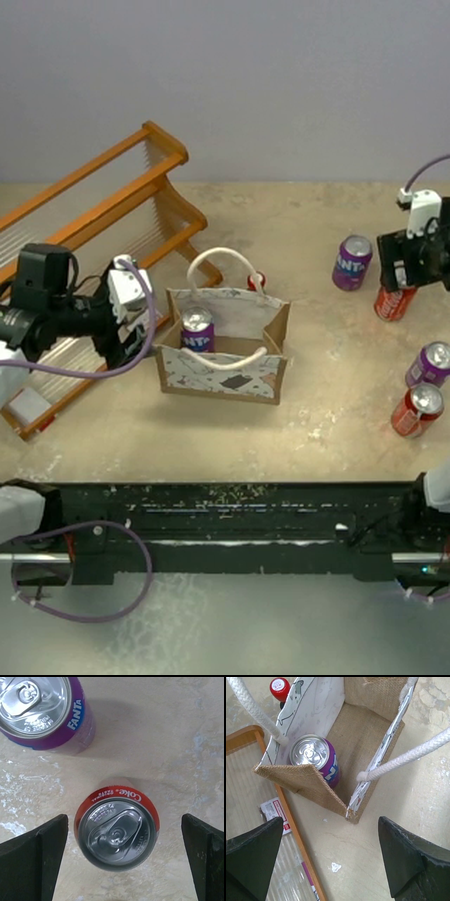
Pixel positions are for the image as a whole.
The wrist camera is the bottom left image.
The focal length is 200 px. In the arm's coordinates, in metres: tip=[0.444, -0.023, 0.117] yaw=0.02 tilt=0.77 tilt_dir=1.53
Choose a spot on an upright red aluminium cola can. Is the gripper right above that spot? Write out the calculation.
Upright red aluminium cola can: at (115, 833)
Spot straight below the gripper: (124, 817)
Error right in the image: about -0.007 m
Error up in the image: about -0.008 m
Image right, in the arm's axes = (cos(yaw), sin(yaw)) = (cos(0.02), sin(0.02)) = (1.000, 0.020)
Image up, in the arm's axes = (-sin(yaw), cos(yaw)) = (-0.020, 1.000)
Move = error right * image right + error up * image up = -0.007 * (1.000, 0.020) + (-0.008) * (-0.020, 1.000) = (-0.007, -0.008) m
New position = tip + move = (0.444, -0.023) + (-0.007, -0.008) = (0.437, -0.031) m
Distance to move = sqrt((-0.007)^2 + (-0.008)^2) = 0.011 m
Lined up (within 0.02 m)? 0.011 < 0.02, so yes
